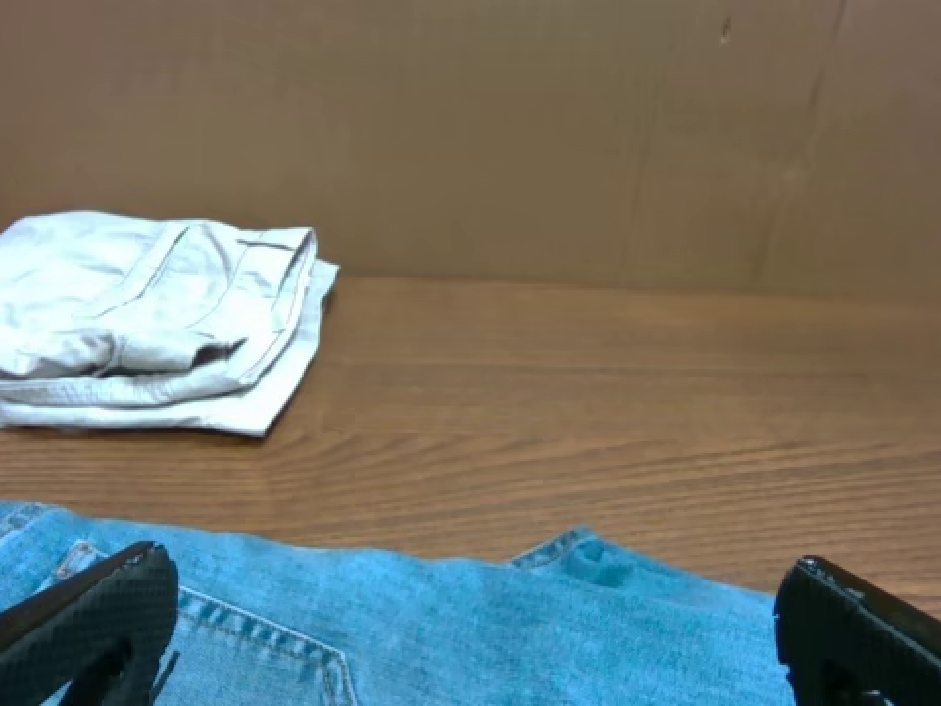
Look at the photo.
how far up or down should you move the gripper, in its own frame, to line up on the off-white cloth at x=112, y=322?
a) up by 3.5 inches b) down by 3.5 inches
b

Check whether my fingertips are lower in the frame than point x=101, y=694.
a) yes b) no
b

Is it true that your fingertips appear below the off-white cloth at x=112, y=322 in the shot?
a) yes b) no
a

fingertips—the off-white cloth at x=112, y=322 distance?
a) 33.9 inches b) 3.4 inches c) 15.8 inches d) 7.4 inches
c

